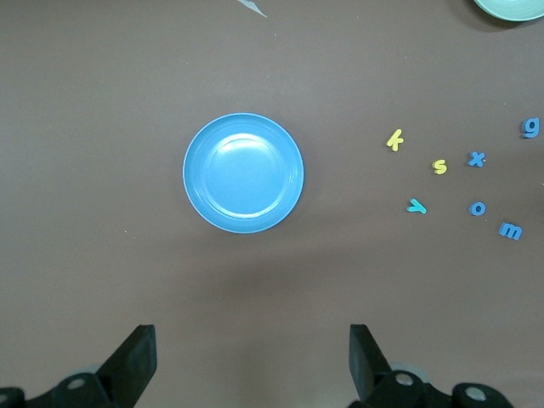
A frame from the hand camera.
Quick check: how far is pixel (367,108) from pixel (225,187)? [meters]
0.275
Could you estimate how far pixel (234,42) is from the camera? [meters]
0.531
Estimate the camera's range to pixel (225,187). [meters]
0.561
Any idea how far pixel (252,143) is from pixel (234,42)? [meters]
0.163
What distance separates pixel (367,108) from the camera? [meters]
0.555
